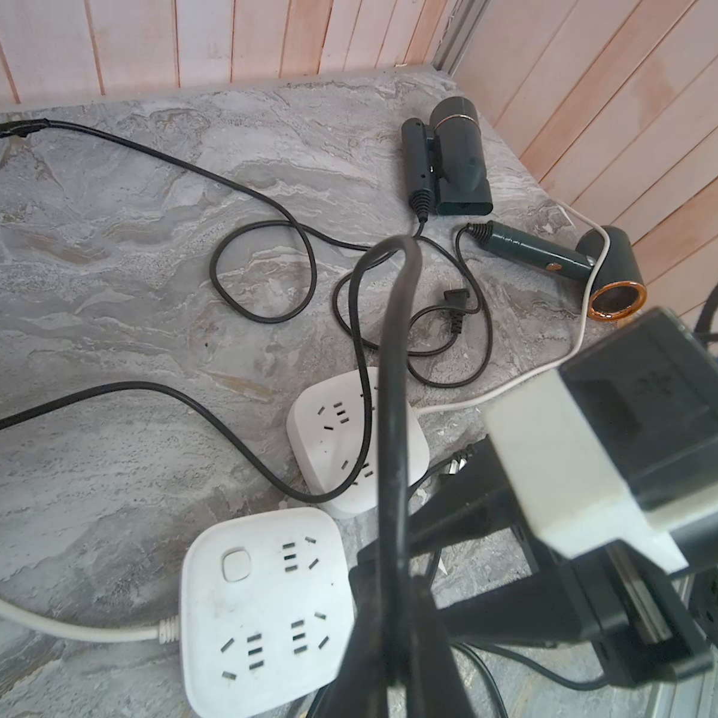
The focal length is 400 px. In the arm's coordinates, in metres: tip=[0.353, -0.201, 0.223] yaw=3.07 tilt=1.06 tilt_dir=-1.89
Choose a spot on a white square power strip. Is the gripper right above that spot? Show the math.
White square power strip: at (265, 594)
Where the gripper would land: (273, 611)
Offset right in the picture ≈ -0.006 m
Offset up in the picture ≈ 0.009 m
Picture right, in the arm's axes = (cos(yaw), sin(yaw)) = (cos(3.07), sin(3.07)) = (-0.997, 0.072)
Picture up, in the arm's axes = (-sin(yaw), cos(yaw)) = (-0.072, -0.997)
Move = offset right × picture right + offset up × picture up = -0.006 × (-0.997, 0.072) + 0.009 × (-0.072, -0.997) = (0.005, -0.009) m
Target = tip + move = (0.353, -0.201) + (0.005, -0.009) = (0.358, -0.210) m
Distance to move = √(0.005² + (-0.009)²) = 0.010 m
Lined up (within 0.02 m)? 0.010 < 0.02, so yes
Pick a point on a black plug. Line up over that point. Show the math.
Black plug: at (457, 297)
Where the gripper would land: (273, 611)
Offset right in the picture ≈ 0.151 m
Offset up in the picture ≈ 0.275 m
Picture right, in the arm's axes = (cos(yaw), sin(yaw)) = (cos(3.07), sin(3.07)) = (-0.997, 0.072)
Picture up, in the arm's axes = (-sin(yaw), cos(yaw)) = (-0.072, -0.997)
Move = offset right × picture right + offset up × picture up = 0.151 × (-0.997, 0.072) + 0.275 × (-0.072, -0.997) = (-0.170, -0.263) m
Target = tip + move = (0.353, -0.201) + (-0.170, -0.263) = (0.183, -0.464) m
Distance to move = √((-0.170)² + (-0.263)²) = 0.313 m
Already lined up (within 0.02 m)? 0.313 ≥ 0.02, so no
